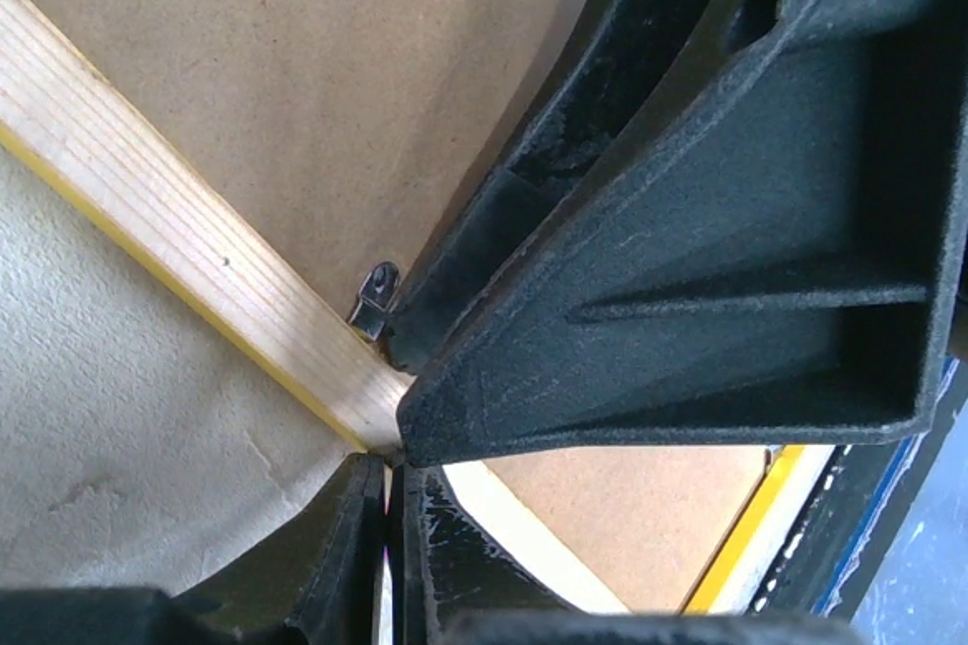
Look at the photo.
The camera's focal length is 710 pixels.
Query: how far till the fingertips are even with the small metal clip
(in inches) No need to be exact.
Result: 1
